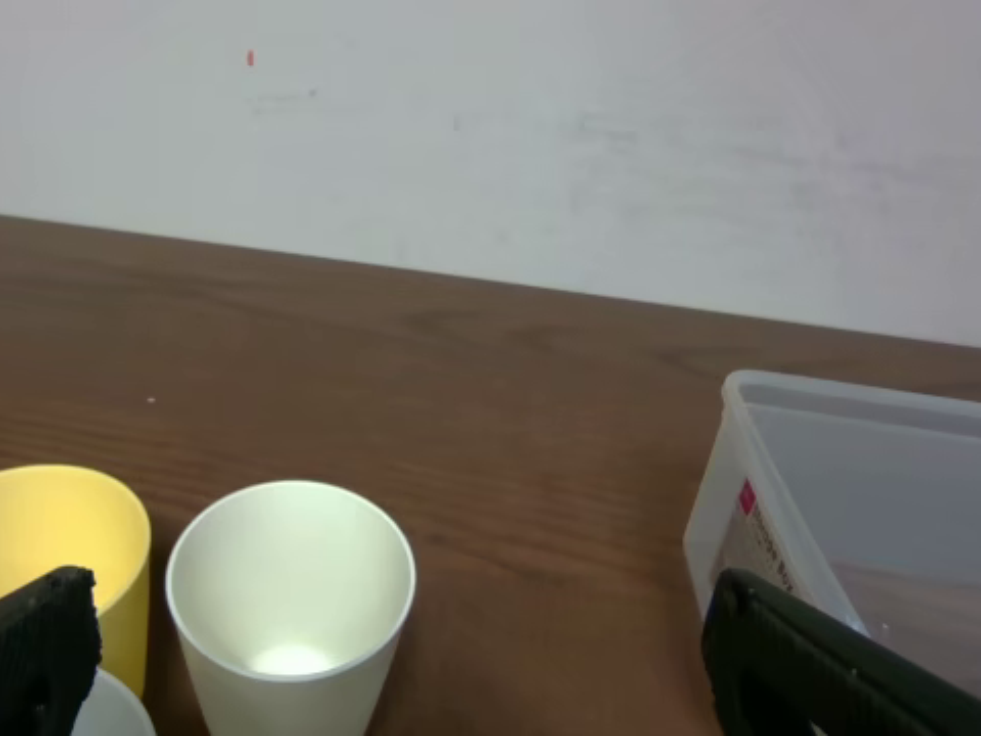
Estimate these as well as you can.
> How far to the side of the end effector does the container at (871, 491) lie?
23.3 centimeters to the right
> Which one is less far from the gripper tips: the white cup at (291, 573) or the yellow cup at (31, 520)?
The white cup
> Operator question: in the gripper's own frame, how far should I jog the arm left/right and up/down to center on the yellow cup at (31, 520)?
12.9 centimeters to the left; 8.1 centimeters down
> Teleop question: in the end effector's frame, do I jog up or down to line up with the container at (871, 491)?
Down
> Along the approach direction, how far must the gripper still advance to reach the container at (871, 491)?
19.2 centimeters
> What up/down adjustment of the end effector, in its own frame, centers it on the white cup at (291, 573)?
10.7 centimeters down
